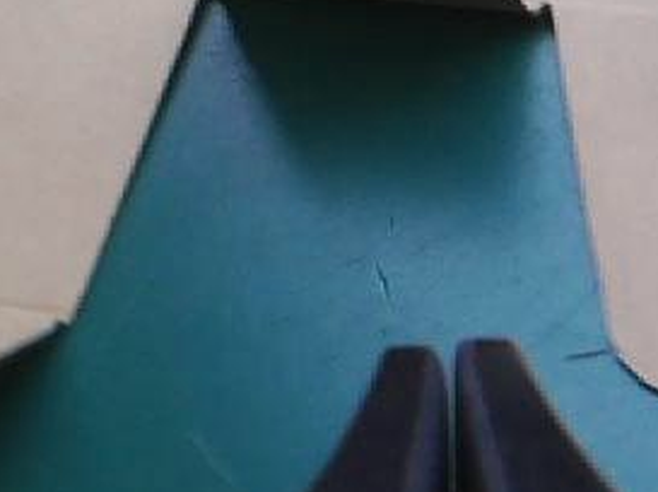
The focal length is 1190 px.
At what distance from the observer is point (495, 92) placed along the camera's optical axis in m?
0.303

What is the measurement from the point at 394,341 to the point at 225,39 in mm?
103

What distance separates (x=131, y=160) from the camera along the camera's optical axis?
317mm

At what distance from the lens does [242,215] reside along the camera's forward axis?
0.988 feet

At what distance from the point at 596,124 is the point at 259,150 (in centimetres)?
8.7

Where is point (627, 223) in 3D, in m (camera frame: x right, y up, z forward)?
(0.071, 0.005, 0.278)

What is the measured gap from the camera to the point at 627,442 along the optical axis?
257mm

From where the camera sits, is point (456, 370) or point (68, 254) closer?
point (456, 370)

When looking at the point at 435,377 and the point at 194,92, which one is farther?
the point at 194,92

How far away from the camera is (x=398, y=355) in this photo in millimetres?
115

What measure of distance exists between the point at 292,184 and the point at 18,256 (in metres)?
0.071

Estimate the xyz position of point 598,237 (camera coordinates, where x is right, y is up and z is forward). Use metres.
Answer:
(0.064, 0.002, 0.278)

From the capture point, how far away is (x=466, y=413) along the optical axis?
3.98 inches

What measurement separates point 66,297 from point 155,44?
0.251 feet

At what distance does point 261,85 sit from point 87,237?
5.9 centimetres

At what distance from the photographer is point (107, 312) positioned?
29.7 cm

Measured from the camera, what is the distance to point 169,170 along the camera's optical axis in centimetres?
31.2

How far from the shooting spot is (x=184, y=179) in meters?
0.310

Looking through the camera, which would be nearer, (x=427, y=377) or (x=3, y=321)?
(x=427, y=377)

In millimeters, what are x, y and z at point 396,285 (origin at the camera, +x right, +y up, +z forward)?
(16, -9, 284)

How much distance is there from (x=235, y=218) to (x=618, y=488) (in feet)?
0.370
